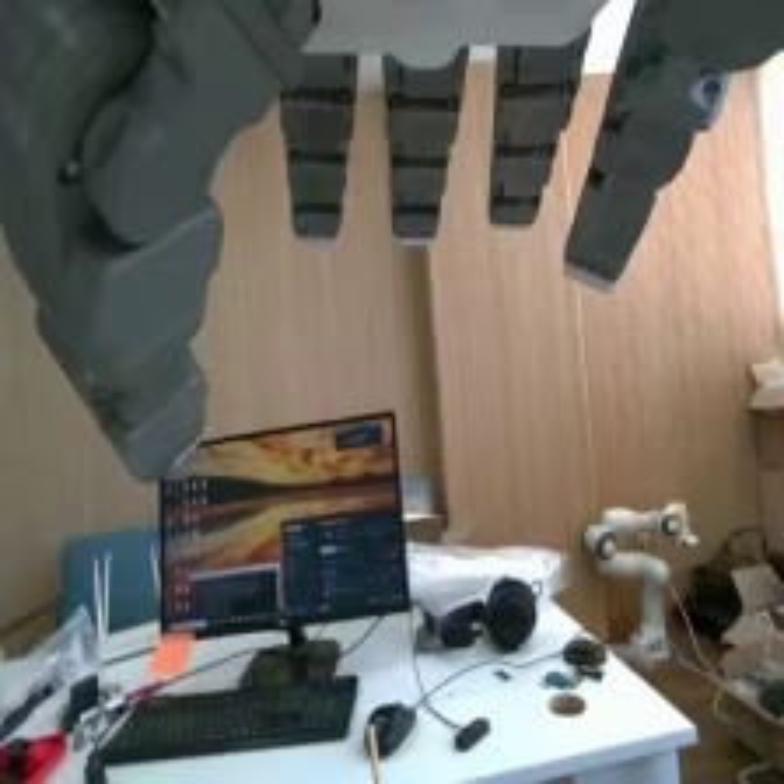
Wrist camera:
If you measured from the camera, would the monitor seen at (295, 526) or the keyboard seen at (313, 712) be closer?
The keyboard.
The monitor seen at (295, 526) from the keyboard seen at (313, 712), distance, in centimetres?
28.6 cm.
